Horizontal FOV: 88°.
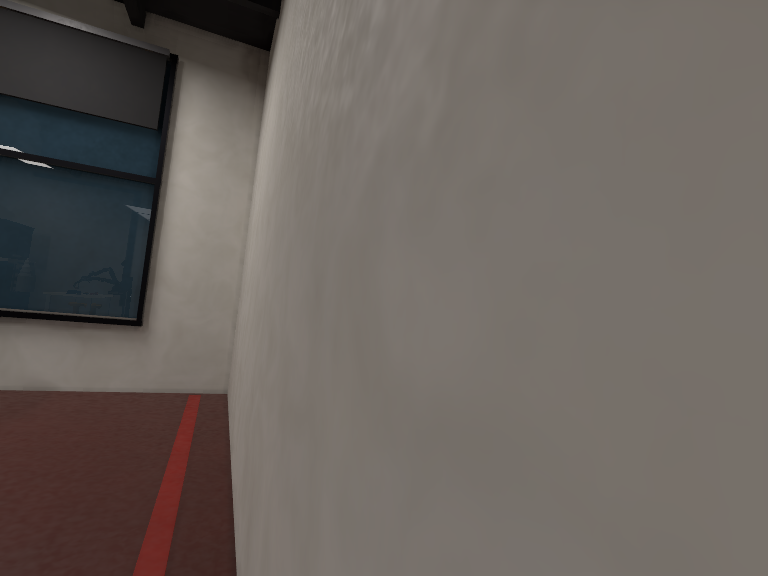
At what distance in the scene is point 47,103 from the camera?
3.955 m

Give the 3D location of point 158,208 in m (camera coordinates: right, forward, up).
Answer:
(-2.494, 4.415, 0.879)

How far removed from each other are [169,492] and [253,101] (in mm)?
4245

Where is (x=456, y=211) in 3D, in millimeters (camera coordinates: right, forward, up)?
(70, 385, 74)

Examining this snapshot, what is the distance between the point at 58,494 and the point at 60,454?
61.3cm

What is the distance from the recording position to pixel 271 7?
3764 millimetres

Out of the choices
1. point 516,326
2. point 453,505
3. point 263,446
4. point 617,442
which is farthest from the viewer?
point 263,446

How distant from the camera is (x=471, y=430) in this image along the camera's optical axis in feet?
1.062

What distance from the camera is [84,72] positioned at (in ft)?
13.354

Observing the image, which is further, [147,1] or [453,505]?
[147,1]

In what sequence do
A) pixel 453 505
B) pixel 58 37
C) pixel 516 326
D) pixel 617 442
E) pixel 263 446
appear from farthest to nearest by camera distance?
pixel 58 37, pixel 263 446, pixel 453 505, pixel 516 326, pixel 617 442

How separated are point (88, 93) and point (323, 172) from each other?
14.898 feet

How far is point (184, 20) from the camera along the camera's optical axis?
4465mm

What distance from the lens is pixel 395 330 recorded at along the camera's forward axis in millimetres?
485

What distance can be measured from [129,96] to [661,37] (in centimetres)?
525.9

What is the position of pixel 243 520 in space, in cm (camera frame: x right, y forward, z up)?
(-60.2, 171.1, -99.6)

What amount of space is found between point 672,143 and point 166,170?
16.775ft

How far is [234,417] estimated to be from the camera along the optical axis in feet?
9.955

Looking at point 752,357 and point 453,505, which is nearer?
point 752,357

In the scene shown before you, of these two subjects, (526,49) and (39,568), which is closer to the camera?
(526,49)

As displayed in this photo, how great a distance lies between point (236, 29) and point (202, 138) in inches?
50.47

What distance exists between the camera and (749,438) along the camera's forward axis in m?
0.158

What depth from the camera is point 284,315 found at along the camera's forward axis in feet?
4.328
